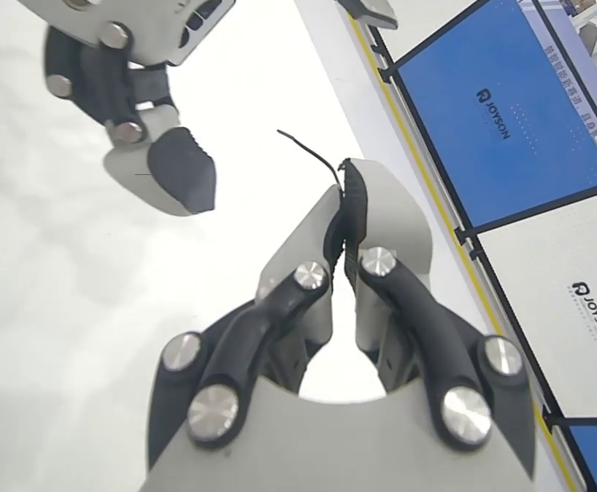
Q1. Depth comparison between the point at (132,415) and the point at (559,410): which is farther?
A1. The more distant is the point at (559,410).

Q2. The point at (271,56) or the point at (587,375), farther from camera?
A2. The point at (587,375).

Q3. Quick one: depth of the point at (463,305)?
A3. Somewhere near 1.96 m.

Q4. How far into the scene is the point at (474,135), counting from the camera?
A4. 1.98 m.

